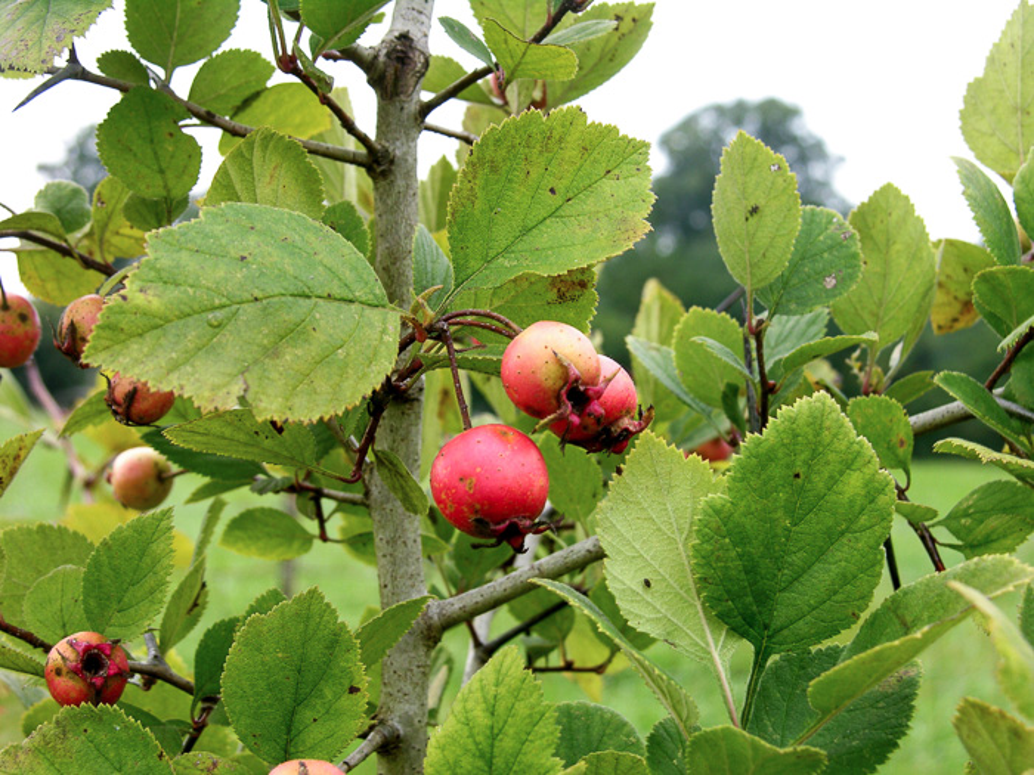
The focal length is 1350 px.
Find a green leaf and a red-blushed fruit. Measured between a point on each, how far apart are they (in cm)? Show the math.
Green leaf: at (251, 316), depth: about 19.7 cm
Red-blushed fruit: at (492, 484), depth: about 20.7 cm
Offset in the image plane: about 4.3 cm
Depth offset = 20.7 - 19.7 = 1.0 cm
Total distance = sqrt(offset in the image plane^2 + depth offset^2) = sqrt(4.3^2 + 1.0^2) = 4.4 cm
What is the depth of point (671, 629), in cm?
20.1
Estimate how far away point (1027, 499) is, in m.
0.244
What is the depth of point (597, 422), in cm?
21.2
